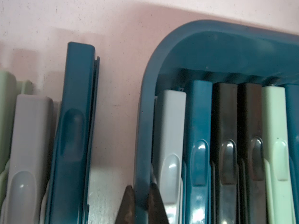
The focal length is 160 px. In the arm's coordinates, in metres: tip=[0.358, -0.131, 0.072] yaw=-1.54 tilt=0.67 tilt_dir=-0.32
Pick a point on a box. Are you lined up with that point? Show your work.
Box: at (227, 31)
Where the gripper would land if it went straight down: (118, 173)
Gap right in the image ≈ 0.060 m
Gap up in the image ≈ 0.098 m
Image right, in the arm's axes = (cos(yaw), sin(yaw)) = (cos(-1.54), sin(-1.54)) = (0.031, -1.000)
Image up, in the arm's axes = (-sin(yaw), cos(yaw)) = (1.000, 0.031)
Move = gap right × image right + gap up × image up = 0.060 × (0.031, -1.000) + 0.098 × (1.000, 0.031) = (0.100, -0.057) m
New position = tip + move = (0.358, -0.131) + (0.100, -0.057) = (0.458, -0.188) m
Length of the move = √(0.100² + (-0.057)²) = 0.115 m
Lined up (within 0.02 m)? 0.115 ≥ 0.02, so no
